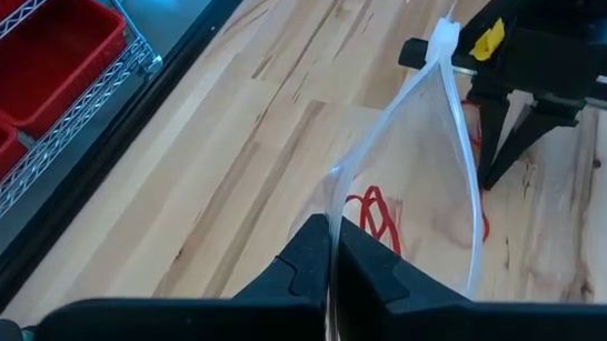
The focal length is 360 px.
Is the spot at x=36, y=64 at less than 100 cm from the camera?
no
